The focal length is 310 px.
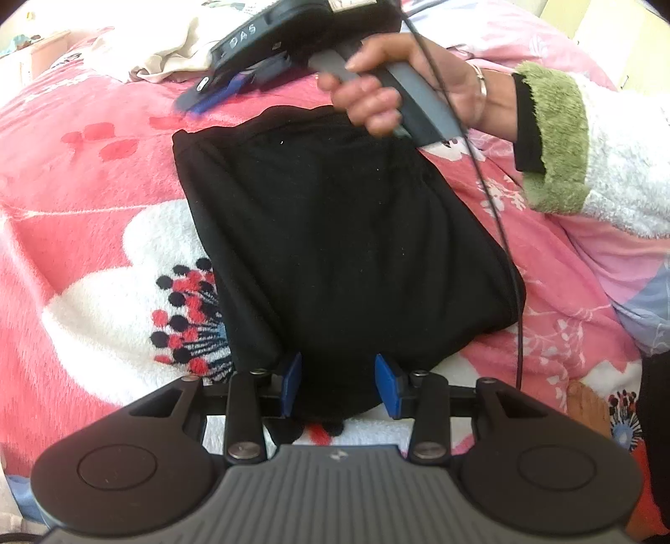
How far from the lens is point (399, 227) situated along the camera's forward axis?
0.667ft

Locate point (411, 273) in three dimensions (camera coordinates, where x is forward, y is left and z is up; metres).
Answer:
(0.185, -0.045, 0.008)

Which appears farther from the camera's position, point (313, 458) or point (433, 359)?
point (433, 359)

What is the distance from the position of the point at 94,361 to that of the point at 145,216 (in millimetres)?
113

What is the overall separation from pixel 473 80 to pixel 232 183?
173 mm

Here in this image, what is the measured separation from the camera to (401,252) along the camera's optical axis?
191mm

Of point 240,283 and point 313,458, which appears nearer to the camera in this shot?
point 313,458

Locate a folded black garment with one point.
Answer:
[335,251]

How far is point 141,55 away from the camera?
0.326m

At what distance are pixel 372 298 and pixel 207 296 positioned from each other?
3.60 inches

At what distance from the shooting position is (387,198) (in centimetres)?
21.4

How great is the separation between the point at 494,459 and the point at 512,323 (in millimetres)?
173

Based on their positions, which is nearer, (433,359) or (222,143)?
(433,359)

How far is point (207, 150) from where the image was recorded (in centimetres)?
19.8

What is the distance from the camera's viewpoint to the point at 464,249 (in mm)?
201

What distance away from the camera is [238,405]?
3.06 inches

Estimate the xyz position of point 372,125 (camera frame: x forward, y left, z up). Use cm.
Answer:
(18.9, -2.4, 10.8)

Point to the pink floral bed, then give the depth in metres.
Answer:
(83, 176), 0.193 metres

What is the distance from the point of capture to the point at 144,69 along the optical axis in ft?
1.060
